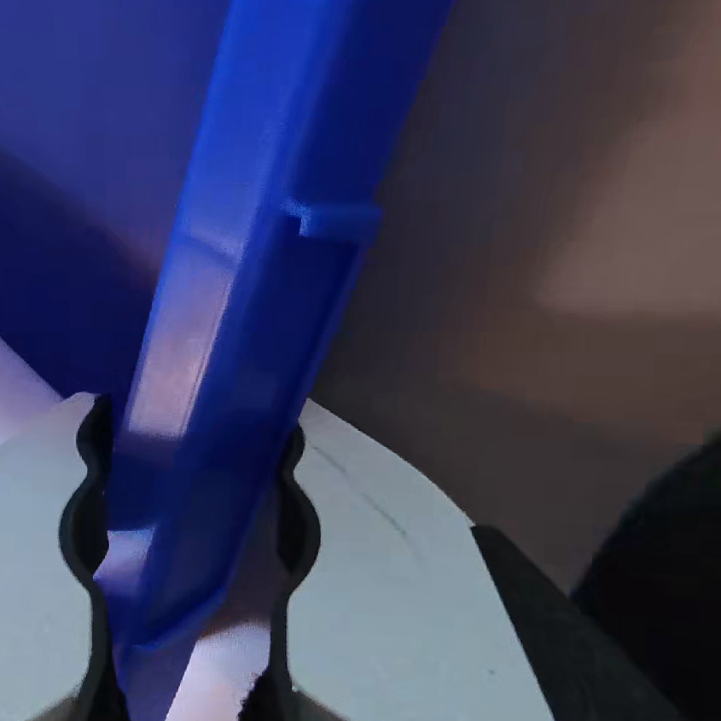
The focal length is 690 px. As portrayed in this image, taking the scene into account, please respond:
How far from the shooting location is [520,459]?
0.128 metres

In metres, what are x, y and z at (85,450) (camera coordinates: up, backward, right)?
(-0.015, -0.101, -0.044)

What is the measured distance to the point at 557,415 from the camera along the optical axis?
0.125 metres

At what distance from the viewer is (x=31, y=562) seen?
7.7 centimetres

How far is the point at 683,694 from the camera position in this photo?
0.344 ft

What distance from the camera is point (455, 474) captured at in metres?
0.134

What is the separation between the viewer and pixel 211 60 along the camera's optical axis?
5.43 inches

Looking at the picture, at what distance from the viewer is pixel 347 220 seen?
0.097 meters

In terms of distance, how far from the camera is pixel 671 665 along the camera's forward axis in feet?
0.345

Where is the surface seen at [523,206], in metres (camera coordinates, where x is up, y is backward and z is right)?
(0.023, -0.123, 0.023)

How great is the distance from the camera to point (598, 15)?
11.6 centimetres

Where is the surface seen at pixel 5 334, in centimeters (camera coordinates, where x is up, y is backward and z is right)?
(0.7, -17.6, -9.8)
